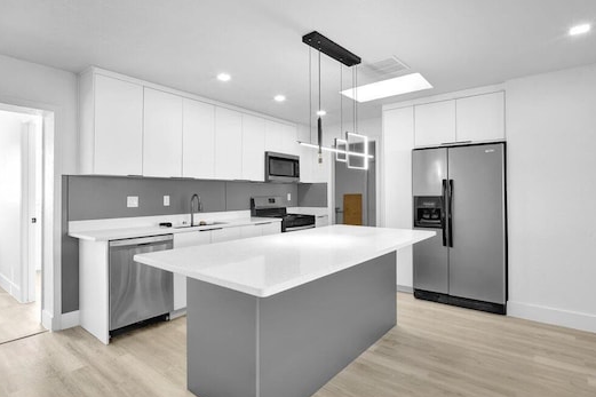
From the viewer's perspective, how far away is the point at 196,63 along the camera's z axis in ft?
9.62

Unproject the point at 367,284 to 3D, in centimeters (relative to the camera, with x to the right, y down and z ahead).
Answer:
(56, 69, 279)

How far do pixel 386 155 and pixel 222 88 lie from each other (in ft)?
7.24

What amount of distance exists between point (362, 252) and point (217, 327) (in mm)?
923

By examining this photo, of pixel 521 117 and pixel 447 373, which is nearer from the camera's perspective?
pixel 447 373

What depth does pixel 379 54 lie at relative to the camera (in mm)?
2774

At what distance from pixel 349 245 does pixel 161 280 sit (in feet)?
6.25

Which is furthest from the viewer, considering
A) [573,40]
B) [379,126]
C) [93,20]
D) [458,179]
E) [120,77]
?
[379,126]

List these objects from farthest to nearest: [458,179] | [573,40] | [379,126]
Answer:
[379,126]
[458,179]
[573,40]

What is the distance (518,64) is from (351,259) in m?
2.64

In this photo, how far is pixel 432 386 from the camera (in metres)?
2.28

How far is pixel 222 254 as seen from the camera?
6.56 ft

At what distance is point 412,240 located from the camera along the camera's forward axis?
2.55m

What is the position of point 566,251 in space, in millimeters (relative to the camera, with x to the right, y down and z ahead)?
(2524, 491, 3346)

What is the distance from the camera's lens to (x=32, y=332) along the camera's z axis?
2.96m

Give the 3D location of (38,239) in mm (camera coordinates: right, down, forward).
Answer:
(-3209, 507, 4075)

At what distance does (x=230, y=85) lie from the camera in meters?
3.55

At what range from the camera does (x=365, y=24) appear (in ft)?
7.51

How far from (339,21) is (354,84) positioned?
1.35m

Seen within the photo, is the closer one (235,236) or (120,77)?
(120,77)

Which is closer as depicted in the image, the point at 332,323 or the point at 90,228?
the point at 332,323

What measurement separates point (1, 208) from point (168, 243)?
9.31 feet

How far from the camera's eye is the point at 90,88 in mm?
2964
